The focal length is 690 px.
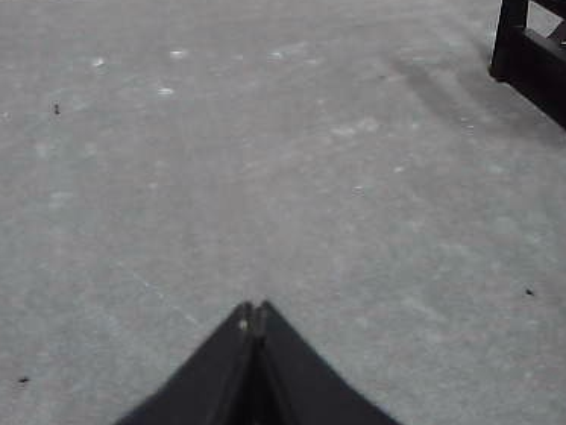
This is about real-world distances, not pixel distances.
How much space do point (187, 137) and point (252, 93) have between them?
76mm

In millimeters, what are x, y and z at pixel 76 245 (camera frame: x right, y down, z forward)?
(-105, 17, 346)

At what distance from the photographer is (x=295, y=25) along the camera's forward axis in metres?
0.607

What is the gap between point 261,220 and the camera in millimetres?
363

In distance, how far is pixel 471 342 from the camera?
291 millimetres

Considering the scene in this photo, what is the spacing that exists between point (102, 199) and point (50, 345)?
0.361ft

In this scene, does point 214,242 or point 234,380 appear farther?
point 214,242

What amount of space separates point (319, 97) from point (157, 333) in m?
0.244

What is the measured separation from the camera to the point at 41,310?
307 millimetres

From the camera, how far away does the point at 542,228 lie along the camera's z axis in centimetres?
35.4

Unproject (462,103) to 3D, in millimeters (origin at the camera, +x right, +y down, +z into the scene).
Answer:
(121, -74, 471)

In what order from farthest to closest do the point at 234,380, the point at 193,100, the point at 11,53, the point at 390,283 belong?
the point at 11,53, the point at 193,100, the point at 390,283, the point at 234,380

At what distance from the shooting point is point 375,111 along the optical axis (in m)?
0.465

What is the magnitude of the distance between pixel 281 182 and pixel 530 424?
0.187 metres

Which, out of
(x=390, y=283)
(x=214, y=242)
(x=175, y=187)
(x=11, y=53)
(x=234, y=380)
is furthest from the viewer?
(x=11, y=53)

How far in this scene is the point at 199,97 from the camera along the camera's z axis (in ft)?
1.600

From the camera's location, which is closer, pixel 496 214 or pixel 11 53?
pixel 496 214

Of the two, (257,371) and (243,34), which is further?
(243,34)

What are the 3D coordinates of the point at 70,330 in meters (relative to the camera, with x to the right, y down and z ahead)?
(-0.092, 0.051, 0.297)

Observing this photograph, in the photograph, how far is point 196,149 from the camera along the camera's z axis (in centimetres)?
42.5

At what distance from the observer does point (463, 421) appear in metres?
0.259

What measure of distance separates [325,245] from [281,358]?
240 millimetres

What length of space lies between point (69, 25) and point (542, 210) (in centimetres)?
45.0
